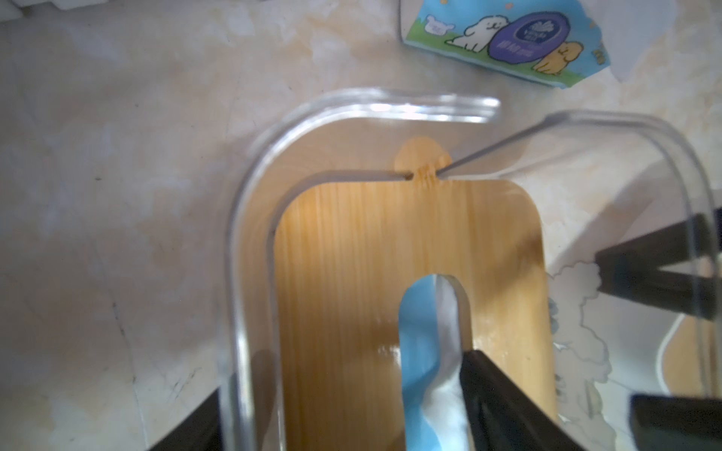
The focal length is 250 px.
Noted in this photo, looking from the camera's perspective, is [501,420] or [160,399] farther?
[160,399]

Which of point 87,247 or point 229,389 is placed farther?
point 87,247

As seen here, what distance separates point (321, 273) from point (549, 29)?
17.0 cm

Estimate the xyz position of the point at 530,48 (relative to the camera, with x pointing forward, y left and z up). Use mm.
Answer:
(152, -99, 98)

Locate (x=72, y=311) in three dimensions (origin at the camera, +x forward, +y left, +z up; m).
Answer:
(0.112, 0.130, -0.037)

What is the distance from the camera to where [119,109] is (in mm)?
120

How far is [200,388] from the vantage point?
0.125 meters

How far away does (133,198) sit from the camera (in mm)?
120

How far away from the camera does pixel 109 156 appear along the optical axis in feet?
0.387

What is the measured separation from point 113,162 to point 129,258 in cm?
4.3

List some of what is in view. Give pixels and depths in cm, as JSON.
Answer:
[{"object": "slotted bamboo plate", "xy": [352, 253], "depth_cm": 8.7}]

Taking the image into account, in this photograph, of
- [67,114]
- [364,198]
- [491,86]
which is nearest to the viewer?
[364,198]

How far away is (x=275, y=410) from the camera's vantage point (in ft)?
0.267

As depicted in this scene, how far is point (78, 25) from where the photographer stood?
0.117m

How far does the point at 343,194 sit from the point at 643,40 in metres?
0.167

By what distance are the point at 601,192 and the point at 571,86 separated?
8.6 cm

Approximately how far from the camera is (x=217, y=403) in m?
0.067

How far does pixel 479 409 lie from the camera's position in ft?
0.272
